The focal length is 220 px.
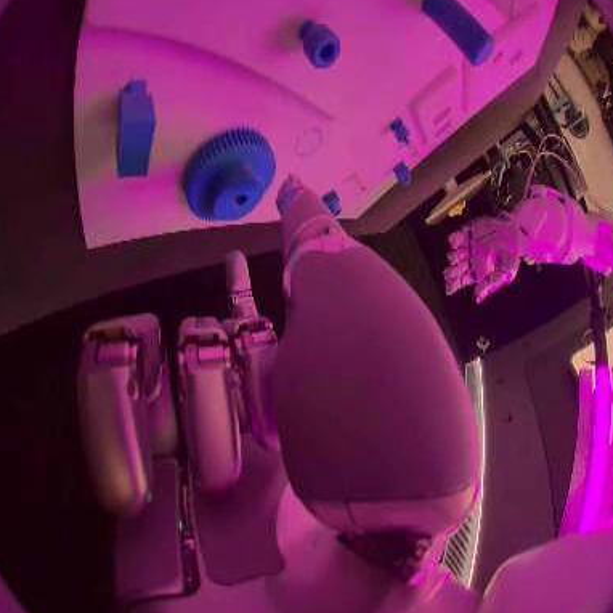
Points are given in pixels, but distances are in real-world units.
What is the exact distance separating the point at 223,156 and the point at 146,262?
4.47 inches

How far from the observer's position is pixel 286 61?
0.069m

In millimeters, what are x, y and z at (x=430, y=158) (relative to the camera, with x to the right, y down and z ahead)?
(214, -200, 298)

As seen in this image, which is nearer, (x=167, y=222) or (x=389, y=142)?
(x=167, y=222)

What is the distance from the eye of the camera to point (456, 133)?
254 millimetres

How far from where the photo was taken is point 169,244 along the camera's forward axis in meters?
0.155

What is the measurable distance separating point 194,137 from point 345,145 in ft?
0.425

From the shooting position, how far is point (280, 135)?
0.123 m

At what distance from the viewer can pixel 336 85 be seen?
9.8 centimetres

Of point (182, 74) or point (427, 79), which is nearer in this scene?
point (182, 74)

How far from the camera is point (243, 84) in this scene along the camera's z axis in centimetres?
7.9

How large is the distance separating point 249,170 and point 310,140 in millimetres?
56

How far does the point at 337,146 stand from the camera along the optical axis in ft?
0.542

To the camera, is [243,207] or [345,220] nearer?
[243,207]

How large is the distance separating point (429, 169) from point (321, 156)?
1.026 ft

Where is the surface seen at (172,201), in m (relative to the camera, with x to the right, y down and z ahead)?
(-0.087, -0.055, 0.117)

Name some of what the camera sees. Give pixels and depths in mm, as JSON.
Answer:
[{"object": "blue block", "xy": [135, 127], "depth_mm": 47}, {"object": "gear", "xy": [230, 174], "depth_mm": 108}]

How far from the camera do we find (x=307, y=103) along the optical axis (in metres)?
0.109
